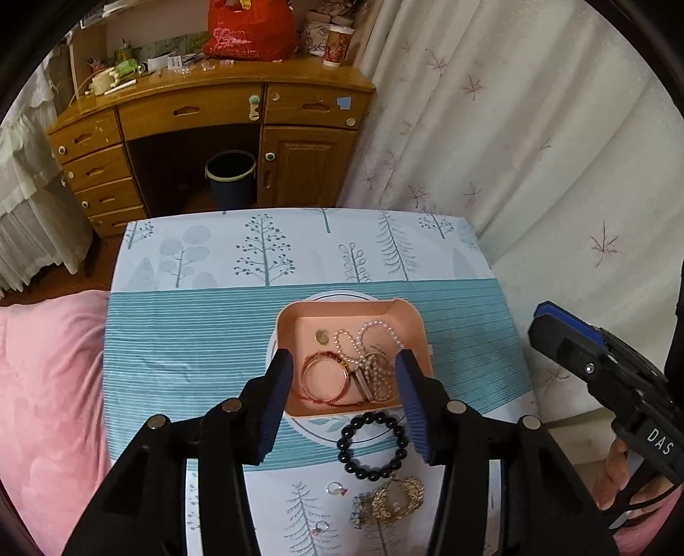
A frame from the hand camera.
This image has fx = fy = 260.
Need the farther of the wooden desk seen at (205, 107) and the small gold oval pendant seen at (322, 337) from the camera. I think the wooden desk.
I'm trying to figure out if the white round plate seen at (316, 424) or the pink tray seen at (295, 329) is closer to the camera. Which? It's the white round plate.
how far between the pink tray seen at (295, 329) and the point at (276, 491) My estimate is 7.9 in.
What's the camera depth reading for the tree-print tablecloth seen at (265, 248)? Roughly 14.3 in from the viewpoint.
